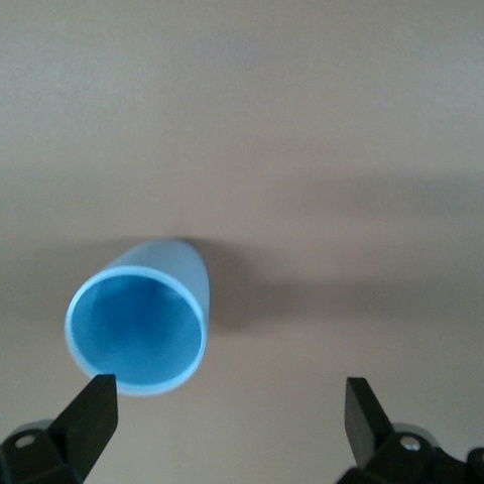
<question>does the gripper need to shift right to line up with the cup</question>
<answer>No.</answer>
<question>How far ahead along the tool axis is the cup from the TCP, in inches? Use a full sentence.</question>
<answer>To be level with the cup, the gripper must still advance 5.0 inches.</answer>
